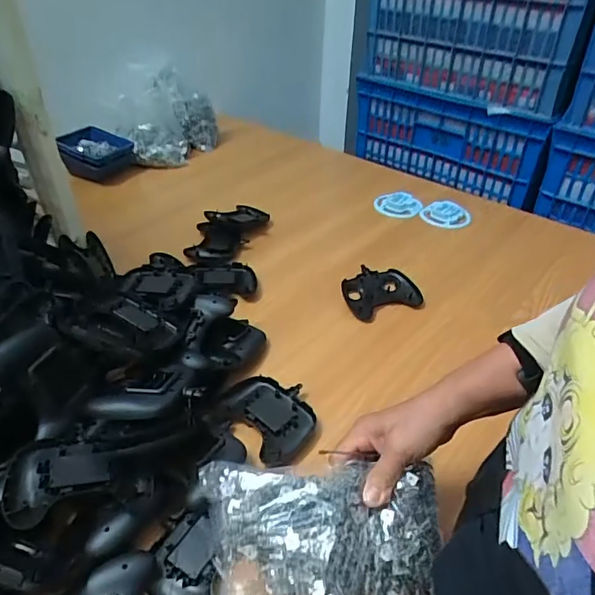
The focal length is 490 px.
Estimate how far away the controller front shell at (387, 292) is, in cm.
81.9
